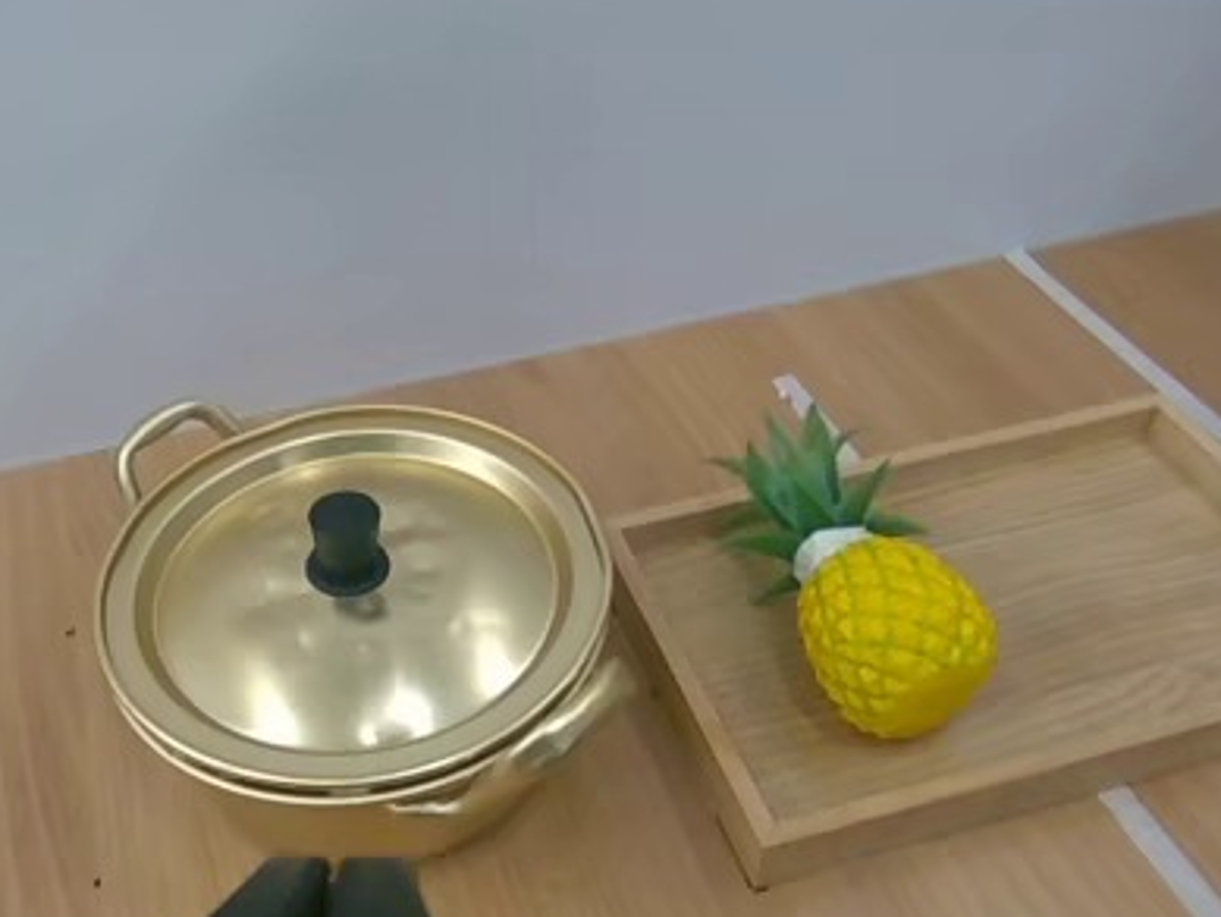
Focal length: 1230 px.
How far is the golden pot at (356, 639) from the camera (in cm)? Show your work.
Physical size: about 16.5 cm
Edges: (95, 626), (606, 634)
Size in pixels = sqrt((606 - 95)^2 + (634 - 626)^2) = 511 px
Depth = focal length * physical size / size in pixels = 1230 * 16.5 / 511 = 39.7 cm
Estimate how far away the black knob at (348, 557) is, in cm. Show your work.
Physical size: about 3.4 cm
Edges: (346, 597), (352, 491)
Size in pixels = sqrt((352 - 346)^2 + (597 - 491)^2) = 106 px
Depth = focal length * physical size / size in pixels = 1230 * 3.4 / 106 = 39.5 cm
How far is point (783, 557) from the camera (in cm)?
44.4
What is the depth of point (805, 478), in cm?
44.5
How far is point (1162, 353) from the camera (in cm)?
58.5
